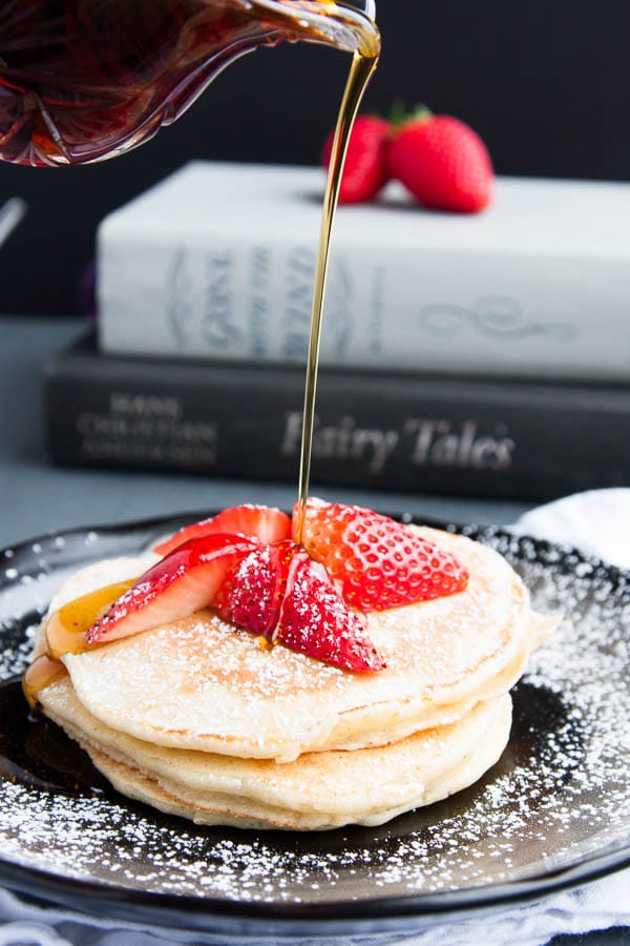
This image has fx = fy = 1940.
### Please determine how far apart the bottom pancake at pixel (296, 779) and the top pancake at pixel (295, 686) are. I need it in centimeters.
2.1 centimeters.

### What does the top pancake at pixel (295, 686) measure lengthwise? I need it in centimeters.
10.1 centimeters.

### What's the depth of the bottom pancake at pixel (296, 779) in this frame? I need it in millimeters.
410 millimeters.

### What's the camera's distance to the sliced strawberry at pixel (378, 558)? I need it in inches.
17.6 inches.

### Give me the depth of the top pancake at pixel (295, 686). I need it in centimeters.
42.0 centimeters.

